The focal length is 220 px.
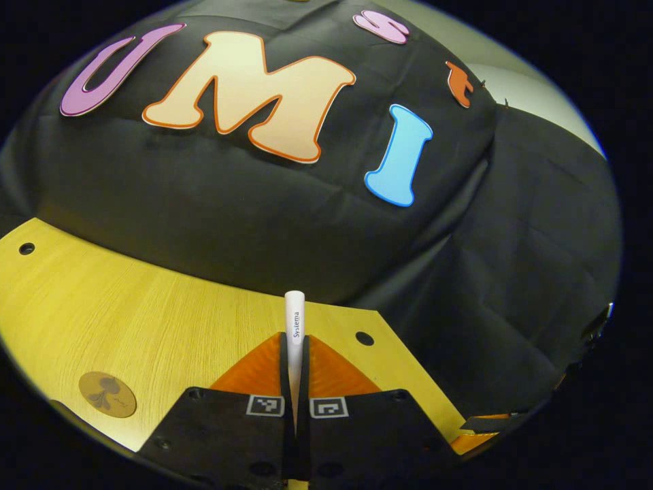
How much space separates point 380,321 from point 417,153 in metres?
0.561

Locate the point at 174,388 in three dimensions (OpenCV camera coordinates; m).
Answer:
(-0.205, 0.229, 0.187)

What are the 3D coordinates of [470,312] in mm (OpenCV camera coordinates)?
(483, 244, 581)

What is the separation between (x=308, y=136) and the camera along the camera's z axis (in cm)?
37.4

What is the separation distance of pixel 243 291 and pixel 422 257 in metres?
0.534

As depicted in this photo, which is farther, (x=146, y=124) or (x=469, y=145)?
(x=469, y=145)

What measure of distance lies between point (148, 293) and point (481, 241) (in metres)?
0.926

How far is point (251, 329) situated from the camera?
380 mm

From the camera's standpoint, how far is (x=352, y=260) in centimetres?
55.8

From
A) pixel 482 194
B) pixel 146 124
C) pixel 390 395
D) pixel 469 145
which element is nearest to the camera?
pixel 390 395

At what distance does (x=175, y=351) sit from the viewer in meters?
0.245

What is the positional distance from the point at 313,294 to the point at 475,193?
67.8 centimetres

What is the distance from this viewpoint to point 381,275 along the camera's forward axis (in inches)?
24.66

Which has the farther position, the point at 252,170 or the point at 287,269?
the point at 287,269

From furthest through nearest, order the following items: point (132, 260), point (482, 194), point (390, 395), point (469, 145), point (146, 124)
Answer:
point (482, 194) > point (469, 145) > point (132, 260) > point (146, 124) > point (390, 395)

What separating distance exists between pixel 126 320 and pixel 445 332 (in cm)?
87.4

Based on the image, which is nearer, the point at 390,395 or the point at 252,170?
the point at 390,395

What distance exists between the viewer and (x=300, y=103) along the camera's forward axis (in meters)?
0.331

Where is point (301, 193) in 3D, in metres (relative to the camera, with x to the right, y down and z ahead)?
(-0.048, -0.116, 0.427)

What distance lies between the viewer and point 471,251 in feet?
2.100

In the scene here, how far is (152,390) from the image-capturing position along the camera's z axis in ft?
0.512

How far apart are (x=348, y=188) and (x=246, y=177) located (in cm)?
21.3

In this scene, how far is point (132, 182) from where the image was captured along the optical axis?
0.898ft
